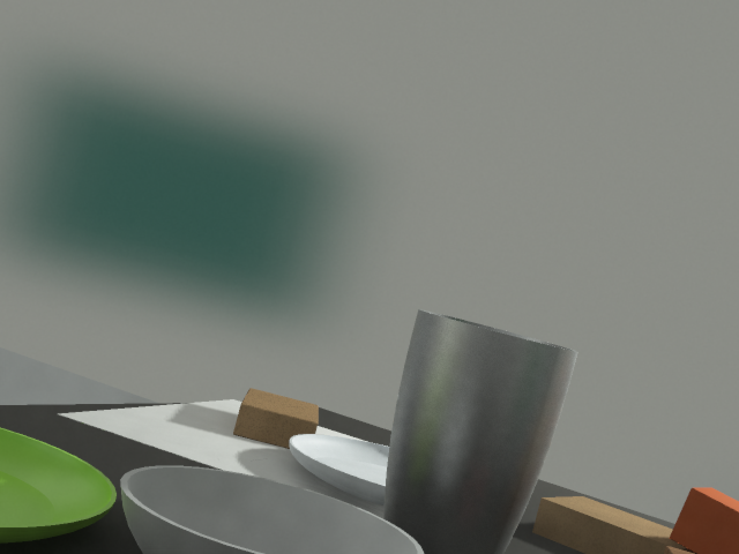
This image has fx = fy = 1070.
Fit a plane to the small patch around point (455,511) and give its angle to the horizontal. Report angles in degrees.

79

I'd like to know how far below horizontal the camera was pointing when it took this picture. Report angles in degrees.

0

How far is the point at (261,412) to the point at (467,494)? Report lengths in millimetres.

297

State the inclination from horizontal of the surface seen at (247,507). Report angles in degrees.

59

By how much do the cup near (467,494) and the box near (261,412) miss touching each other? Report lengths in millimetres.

197

